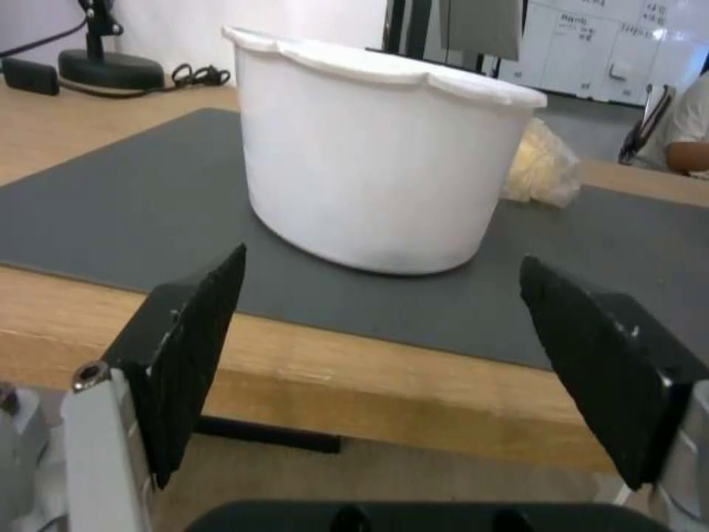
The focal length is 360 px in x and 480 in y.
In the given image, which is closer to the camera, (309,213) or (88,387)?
(88,387)

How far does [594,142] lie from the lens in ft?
9.574

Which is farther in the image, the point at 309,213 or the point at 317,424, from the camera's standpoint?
the point at 309,213

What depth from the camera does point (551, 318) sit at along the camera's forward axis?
0.111 meters

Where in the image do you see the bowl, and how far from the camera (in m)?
(377,148), 0.188 m

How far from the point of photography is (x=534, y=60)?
8.449ft

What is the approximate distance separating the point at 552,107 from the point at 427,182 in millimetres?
3161

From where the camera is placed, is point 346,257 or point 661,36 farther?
point 661,36

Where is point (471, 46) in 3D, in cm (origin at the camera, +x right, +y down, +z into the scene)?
(58.8, -82.7, 179.3)

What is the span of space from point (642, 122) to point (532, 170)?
219.8cm

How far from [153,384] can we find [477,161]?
18.3 centimetres

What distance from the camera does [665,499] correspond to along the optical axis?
0.251ft

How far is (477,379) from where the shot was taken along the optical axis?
0.169 metres

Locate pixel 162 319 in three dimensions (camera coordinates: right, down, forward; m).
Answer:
(-0.046, 0.010, 0.086)

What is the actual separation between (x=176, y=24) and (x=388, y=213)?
0.757 metres

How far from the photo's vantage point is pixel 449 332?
193 millimetres

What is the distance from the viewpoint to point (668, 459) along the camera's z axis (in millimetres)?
77

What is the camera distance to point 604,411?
0.090 m
